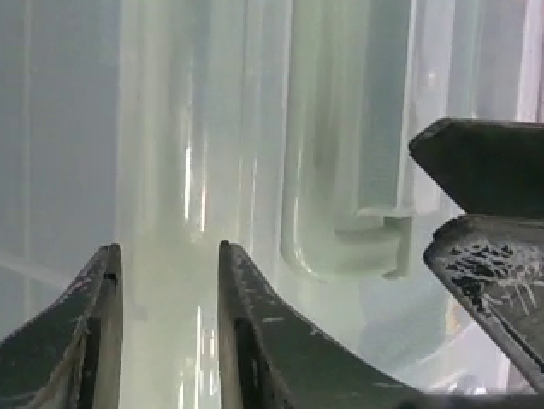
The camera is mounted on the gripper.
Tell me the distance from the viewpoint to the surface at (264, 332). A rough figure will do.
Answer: The depth at the surface at (264, 332) is 10 centimeters.
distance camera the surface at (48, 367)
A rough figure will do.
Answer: From where the picture was taken, the surface at (48, 367) is about 8 centimeters away.
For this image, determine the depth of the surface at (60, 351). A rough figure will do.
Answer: The surface at (60, 351) appears at a camera distance of 9 centimeters.
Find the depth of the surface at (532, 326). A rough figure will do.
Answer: Looking through the camera, the surface at (532, 326) is about 15 centimeters away.
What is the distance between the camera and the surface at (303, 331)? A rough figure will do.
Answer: The distance from the camera to the surface at (303, 331) is 10 centimeters.
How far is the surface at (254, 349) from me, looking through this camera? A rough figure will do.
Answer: The picture puts the surface at (254, 349) at a depth of 9 centimeters.
